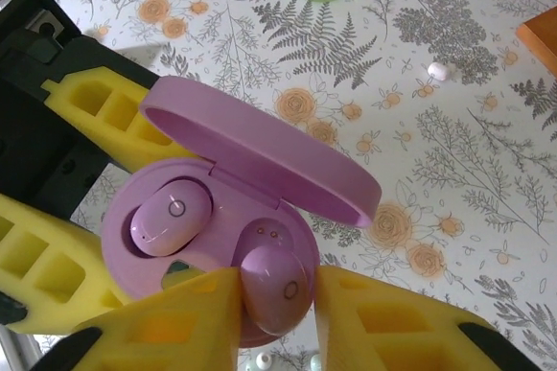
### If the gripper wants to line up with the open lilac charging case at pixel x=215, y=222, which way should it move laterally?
left

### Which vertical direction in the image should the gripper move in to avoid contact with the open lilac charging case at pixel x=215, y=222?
down

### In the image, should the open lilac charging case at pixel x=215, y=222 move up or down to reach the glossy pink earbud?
down

